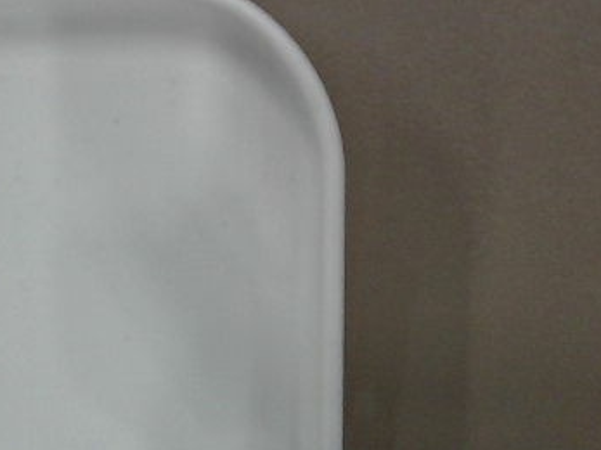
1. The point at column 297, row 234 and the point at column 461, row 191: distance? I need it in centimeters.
3.3 centimeters
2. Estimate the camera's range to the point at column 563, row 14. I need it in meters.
0.136 meters from the camera.
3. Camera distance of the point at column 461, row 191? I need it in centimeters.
I'd estimate 14.6 centimeters.
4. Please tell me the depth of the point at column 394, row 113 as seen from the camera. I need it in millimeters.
That's 145 millimeters.
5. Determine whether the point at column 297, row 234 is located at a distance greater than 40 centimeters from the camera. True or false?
False
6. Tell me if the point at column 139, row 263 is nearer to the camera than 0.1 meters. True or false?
False
